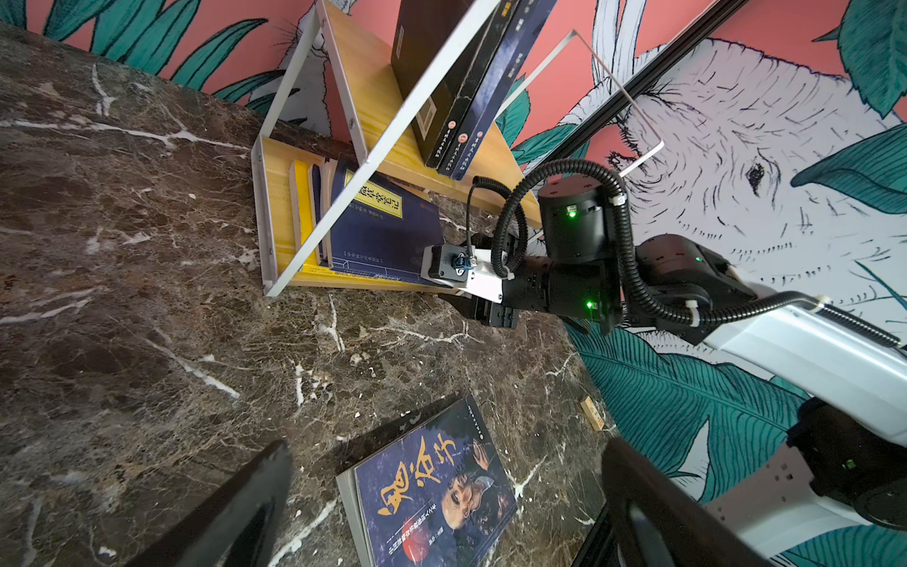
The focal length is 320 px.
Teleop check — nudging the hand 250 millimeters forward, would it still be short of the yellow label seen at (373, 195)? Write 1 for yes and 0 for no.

1

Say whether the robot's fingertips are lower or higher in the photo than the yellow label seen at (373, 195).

Lower.

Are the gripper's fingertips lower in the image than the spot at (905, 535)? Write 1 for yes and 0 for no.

0.

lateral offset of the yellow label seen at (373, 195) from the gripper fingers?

8.7 centimeters left.

